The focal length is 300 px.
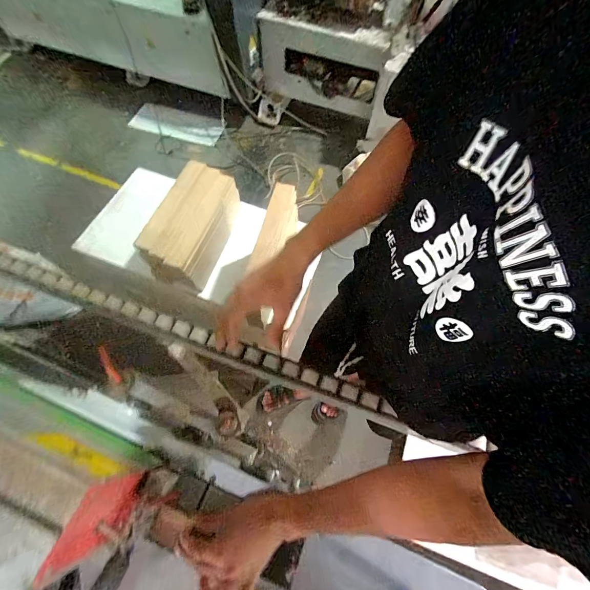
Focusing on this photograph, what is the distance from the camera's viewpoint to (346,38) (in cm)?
161.7

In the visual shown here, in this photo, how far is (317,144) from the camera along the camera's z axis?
2.060 metres

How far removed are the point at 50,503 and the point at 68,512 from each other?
0.021 meters

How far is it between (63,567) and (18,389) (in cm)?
37.6

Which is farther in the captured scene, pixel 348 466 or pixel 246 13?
pixel 246 13

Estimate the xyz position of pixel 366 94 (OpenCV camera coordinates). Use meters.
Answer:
(0.495, -1.380, 2.051)

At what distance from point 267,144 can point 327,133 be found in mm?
428

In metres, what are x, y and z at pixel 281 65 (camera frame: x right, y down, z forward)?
(-0.087, -1.468, 1.905)

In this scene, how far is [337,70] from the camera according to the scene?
193.3 centimetres

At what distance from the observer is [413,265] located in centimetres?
36.2

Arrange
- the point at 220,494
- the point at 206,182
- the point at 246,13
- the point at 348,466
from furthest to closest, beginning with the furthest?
the point at 246,13
the point at 348,466
the point at 206,182
the point at 220,494

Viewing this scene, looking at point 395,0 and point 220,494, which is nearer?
point 220,494

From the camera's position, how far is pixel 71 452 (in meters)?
0.366

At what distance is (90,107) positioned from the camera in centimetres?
211.1

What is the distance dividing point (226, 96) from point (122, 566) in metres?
2.541

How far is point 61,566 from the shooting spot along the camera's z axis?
0.993ft

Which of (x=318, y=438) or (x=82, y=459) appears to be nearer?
(x=82, y=459)

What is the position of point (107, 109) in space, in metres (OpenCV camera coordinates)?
(-1.376, -1.365, 2.191)

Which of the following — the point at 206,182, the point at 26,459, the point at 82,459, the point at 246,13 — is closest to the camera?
the point at 26,459

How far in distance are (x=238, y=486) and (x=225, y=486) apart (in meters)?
0.023

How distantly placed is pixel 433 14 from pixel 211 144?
1.489m

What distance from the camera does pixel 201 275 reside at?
0.868 m

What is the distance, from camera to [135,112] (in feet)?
7.315
